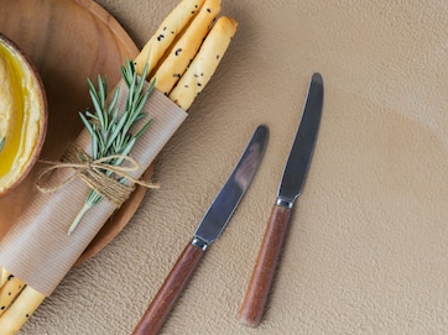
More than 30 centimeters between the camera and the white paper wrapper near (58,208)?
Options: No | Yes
Yes
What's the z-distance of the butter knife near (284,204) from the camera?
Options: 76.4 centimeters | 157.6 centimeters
76.4 centimeters
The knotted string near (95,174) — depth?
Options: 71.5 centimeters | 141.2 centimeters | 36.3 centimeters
71.5 centimeters
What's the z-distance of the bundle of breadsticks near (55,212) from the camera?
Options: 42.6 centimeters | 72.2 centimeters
72.2 centimeters
